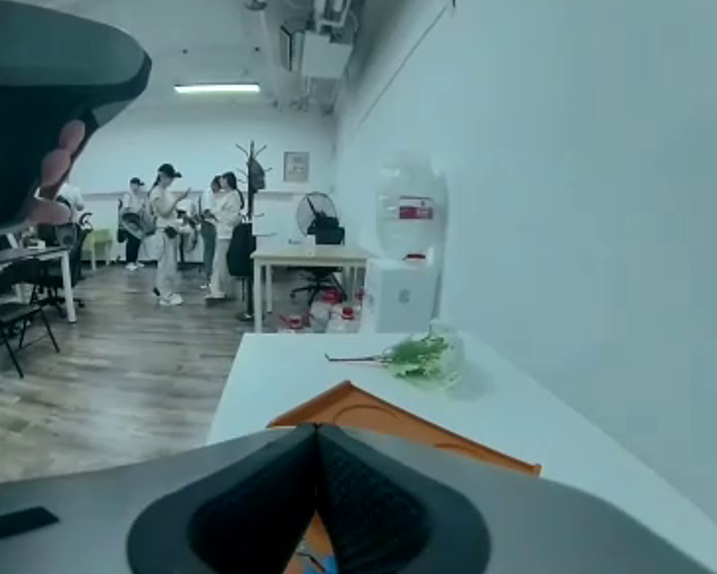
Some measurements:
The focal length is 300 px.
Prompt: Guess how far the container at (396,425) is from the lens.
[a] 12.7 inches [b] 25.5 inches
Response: a

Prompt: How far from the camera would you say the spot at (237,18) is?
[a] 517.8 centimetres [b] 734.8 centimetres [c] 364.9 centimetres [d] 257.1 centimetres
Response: d

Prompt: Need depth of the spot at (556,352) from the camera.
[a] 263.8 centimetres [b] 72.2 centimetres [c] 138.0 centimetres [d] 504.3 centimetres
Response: b

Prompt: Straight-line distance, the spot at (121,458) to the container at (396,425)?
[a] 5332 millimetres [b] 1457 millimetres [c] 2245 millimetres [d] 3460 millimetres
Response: b

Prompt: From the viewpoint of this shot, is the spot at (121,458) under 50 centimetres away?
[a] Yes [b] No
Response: b

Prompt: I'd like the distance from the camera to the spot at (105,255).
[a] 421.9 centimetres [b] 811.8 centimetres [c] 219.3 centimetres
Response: a

